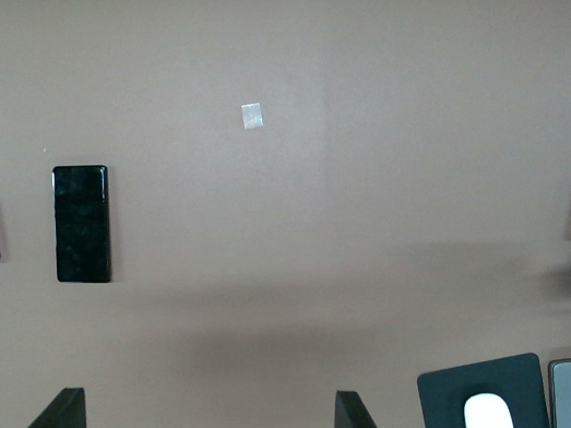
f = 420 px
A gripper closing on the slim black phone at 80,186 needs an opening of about 7.2 cm.
